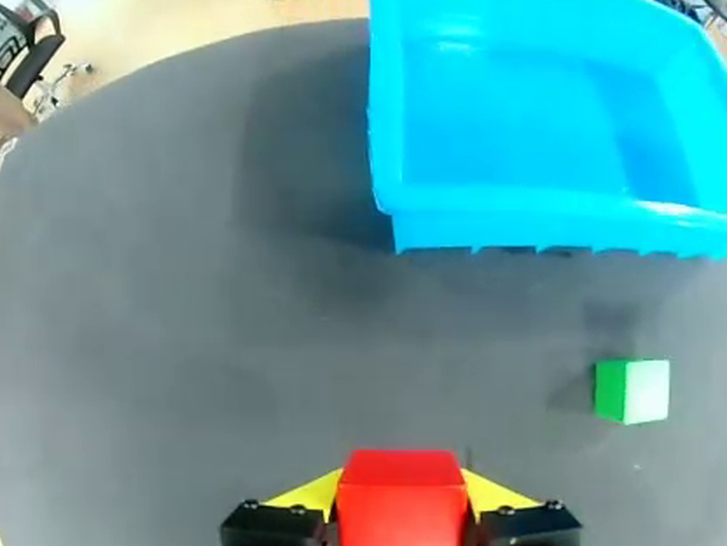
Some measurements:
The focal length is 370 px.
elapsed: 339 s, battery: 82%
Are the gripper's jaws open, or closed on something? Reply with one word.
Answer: Closed
does the camera sit more than 40 mm from the red cube located at (x=401, y=541)
Answer: Yes
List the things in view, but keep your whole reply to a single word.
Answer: Assortment
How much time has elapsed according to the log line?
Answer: 339 seconds
How much is the distance from the spot at (x=448, y=196) to the red cube located at (x=401, y=541)? Answer in mm.
Answer: 100 mm or so.
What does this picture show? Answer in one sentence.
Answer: A gripper with yellow and black fingers holds a red block over a dark grey table, with a green block and a blue plastic bin nearby.
